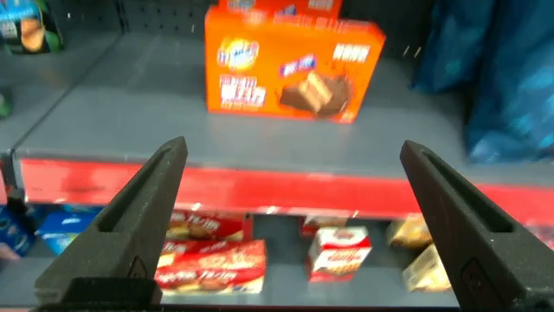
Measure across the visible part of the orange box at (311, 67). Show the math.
Physical size ≈ 17.5 cm
Endpoints: (206, 59), (372, 72)
Apparent size = √((372 - 206)² + (72 - 59)²) = 167 px
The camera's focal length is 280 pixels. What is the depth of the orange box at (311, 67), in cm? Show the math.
Distance from the camera = focal length · physical size / apparent size = 280 · 17.5 / 167 = 29.3 cm
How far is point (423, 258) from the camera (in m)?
0.582
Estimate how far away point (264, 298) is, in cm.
57.1
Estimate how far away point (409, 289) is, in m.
0.620
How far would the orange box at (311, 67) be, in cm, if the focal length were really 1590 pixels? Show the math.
Distance from the camera = focal length · physical size / apparent size = 1590 · 17.5 / 167 = 166.6 cm
